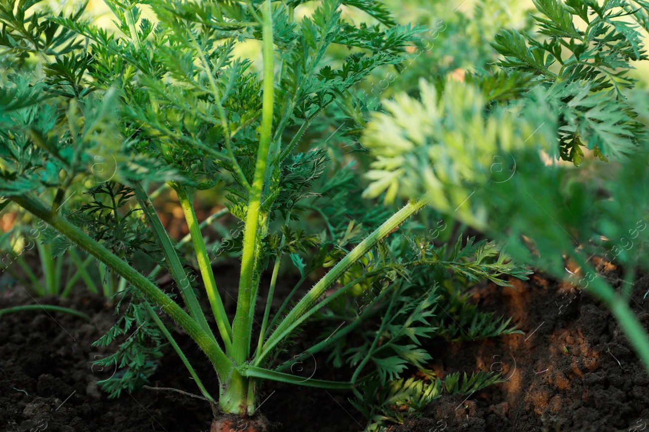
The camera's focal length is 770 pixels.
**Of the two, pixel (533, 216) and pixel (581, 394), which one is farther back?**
pixel (581, 394)

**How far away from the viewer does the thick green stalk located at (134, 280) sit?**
41.5 cm

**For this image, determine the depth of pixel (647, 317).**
48.4 cm

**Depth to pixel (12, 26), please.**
44.7 cm

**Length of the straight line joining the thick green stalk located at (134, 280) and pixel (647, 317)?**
30.9 cm

